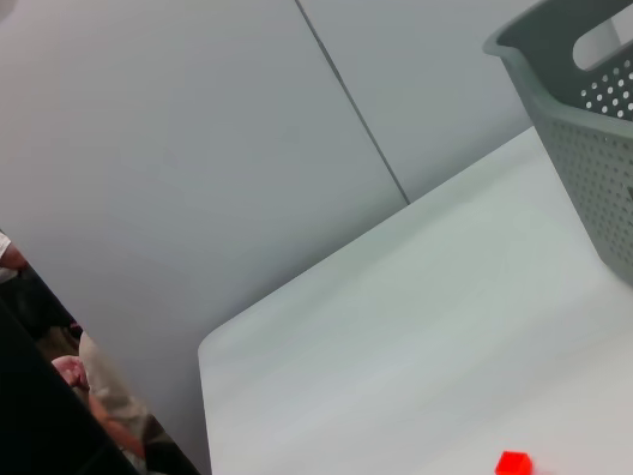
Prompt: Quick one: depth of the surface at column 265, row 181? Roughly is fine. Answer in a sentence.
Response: Its depth is about 0.83 m.

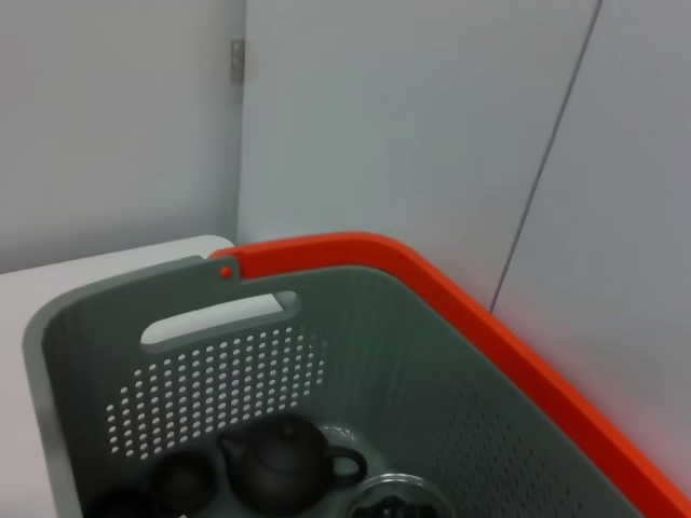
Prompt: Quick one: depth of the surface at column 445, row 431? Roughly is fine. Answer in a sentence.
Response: Its depth is about 0.47 m.

